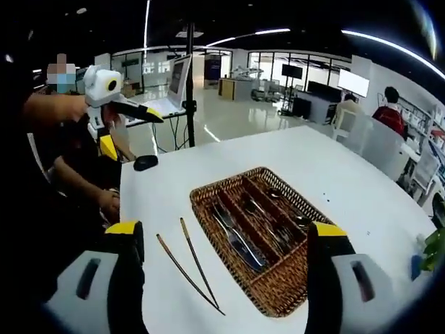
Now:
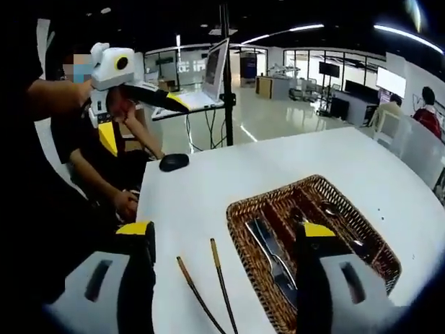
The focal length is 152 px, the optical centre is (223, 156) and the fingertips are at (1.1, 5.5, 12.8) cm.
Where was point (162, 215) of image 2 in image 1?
[139, 205]
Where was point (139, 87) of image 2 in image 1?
[123, 103]
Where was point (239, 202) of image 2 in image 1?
[198, 188]
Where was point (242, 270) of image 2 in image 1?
[206, 239]
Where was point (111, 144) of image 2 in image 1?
[113, 153]
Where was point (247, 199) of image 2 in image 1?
[205, 186]
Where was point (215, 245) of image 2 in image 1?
[183, 222]
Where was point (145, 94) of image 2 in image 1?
[127, 109]
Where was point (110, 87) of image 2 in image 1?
[102, 104]
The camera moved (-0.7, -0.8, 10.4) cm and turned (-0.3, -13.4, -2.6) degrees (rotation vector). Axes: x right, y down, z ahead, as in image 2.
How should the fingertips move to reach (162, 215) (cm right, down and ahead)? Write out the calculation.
Match in image 1: (139, 205)
Lens distortion: too large to triangulate
Estimated depth ≈ 31.3 cm
Right of the camera ≈ -14.1 cm
Down from the camera ≈ 13.6 cm
Offset = (right, down, depth) - fingertips = (-14.1, 13.6, 31.3) - (1.1, 5.5, 12.8) = (-15.2, 8.1, 18.5) cm
Would closing now pinch that exact spot? no
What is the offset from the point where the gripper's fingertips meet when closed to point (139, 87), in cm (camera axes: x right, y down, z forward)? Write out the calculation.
Match in image 1: (123, 103)
Lens distortion: too large to triangulate
Estimated depth ≈ 22.0 cm
Right of the camera ≈ -14.9 cm
Down from the camera ≈ -12.1 cm
Offset = (right, down, depth) - fingertips = (-14.9, -12.1, 22.0) - (1.1, 5.5, 12.8) = (-16.0, -17.6, 9.2) cm
Would closing now pinch that exact spot? no
